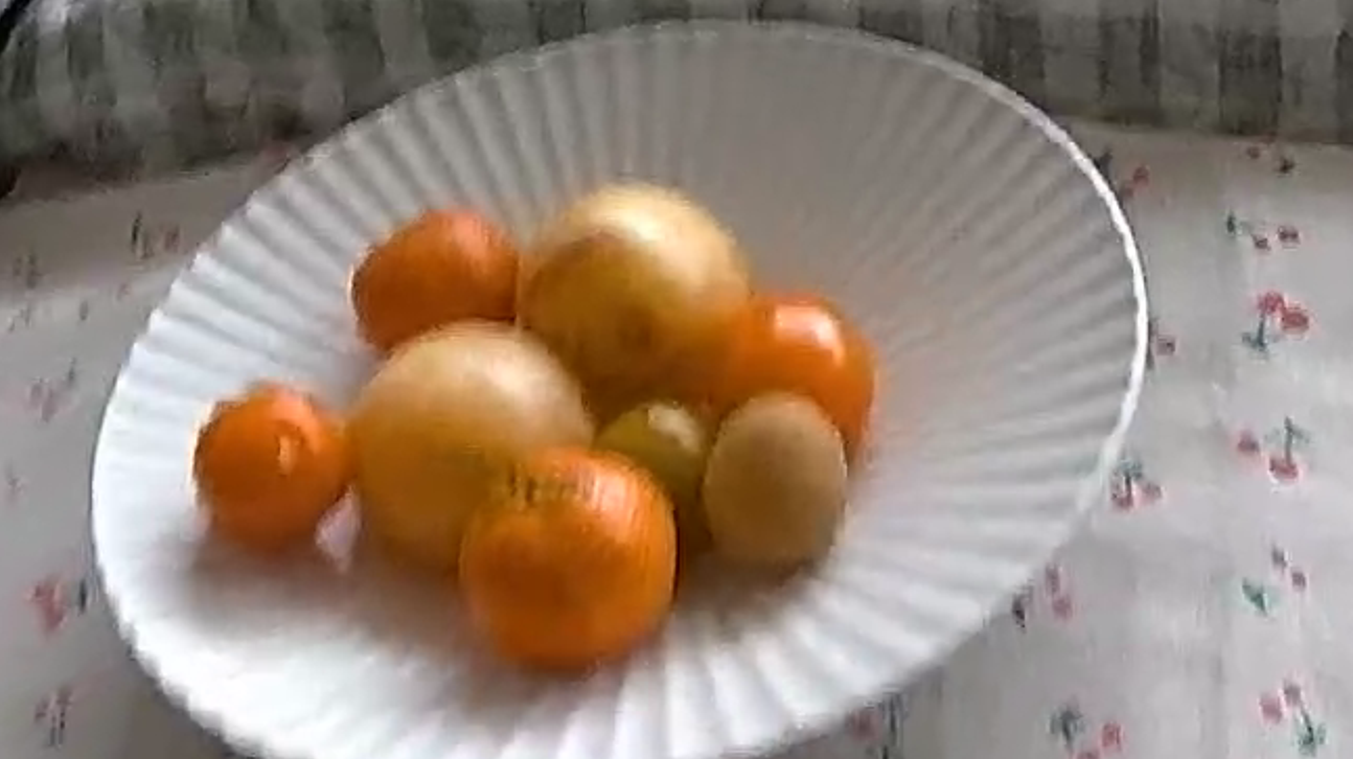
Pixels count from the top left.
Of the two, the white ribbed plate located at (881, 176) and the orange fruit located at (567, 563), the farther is the white ribbed plate.
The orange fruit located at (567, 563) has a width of 3.7 centimetres.
